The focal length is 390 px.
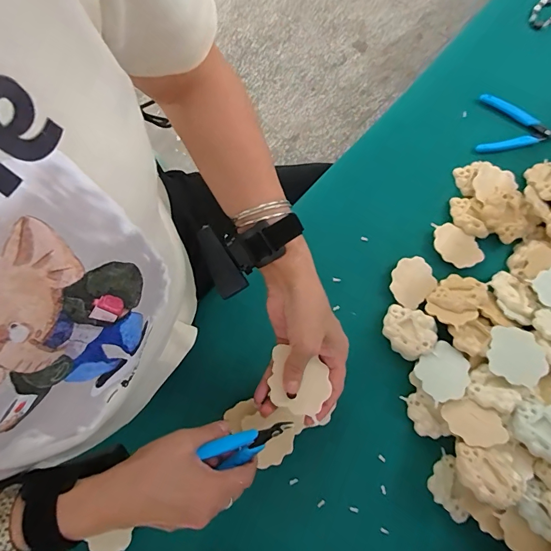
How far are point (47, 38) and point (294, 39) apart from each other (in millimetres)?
1568

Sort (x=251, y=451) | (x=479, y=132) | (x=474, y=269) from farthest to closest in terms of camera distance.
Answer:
1. (x=479, y=132)
2. (x=474, y=269)
3. (x=251, y=451)

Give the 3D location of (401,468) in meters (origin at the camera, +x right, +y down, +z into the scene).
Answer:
(0.147, 0.224, 0.452)

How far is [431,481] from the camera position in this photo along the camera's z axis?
0.446 metres

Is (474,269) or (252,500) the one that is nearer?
(252,500)

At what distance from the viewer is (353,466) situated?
1.488ft

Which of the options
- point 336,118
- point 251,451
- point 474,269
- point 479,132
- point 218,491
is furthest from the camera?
point 336,118

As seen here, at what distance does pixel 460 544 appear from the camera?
0.423 metres

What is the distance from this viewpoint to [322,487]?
0.446 metres

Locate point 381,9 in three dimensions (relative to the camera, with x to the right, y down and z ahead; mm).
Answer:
(409, -1028, 1507)

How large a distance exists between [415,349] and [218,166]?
304 mm

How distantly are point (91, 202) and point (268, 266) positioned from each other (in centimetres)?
19.8

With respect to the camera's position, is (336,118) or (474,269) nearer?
(474,269)

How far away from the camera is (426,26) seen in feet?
4.926

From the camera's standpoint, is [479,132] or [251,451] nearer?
[251,451]

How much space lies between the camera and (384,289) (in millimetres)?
496

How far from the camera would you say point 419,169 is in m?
0.555

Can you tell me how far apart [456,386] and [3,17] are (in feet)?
1.578

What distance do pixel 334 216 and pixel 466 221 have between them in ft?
0.568

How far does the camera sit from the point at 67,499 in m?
0.275

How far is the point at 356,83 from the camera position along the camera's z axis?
1438mm

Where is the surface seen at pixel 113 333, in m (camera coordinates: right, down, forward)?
(-0.096, 0.034, 0.233)

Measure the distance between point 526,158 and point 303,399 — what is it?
468mm
